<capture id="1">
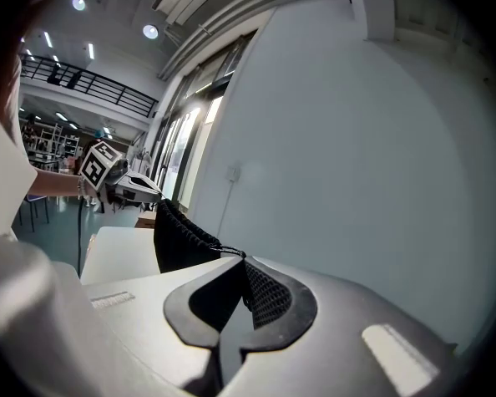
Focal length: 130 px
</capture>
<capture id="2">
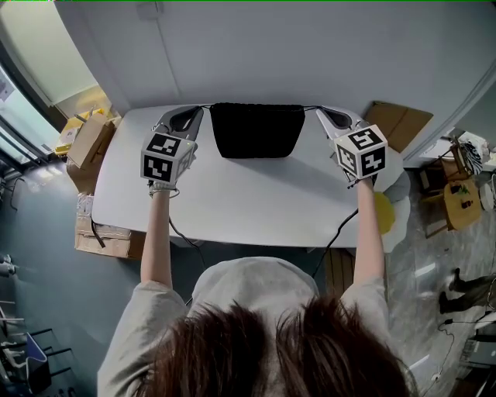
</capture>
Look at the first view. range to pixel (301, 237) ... 51.1cm
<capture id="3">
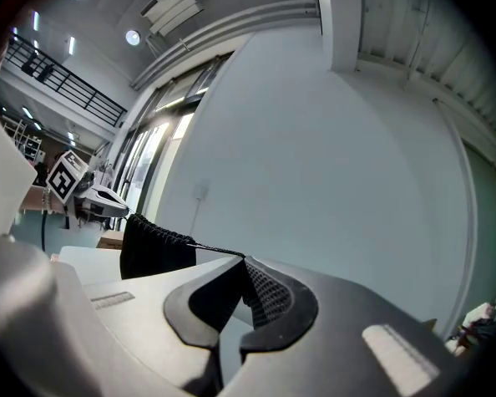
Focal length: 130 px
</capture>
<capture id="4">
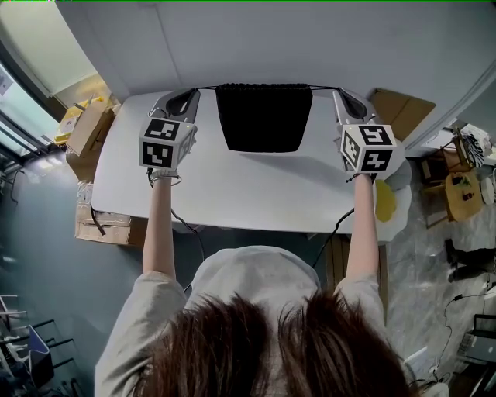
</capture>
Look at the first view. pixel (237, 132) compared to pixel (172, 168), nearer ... pixel (237, 132)
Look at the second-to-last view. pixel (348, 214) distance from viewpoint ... 47.6cm
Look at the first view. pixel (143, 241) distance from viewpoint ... 56.6cm
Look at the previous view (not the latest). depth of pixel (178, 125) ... 167.5cm
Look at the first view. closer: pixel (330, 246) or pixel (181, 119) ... pixel (330, 246)
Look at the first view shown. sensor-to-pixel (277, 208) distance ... 59.0cm
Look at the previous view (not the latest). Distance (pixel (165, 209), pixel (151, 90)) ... 527.7cm
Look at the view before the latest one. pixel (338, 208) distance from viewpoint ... 49.7cm
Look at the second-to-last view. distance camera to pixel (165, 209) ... 84.1cm
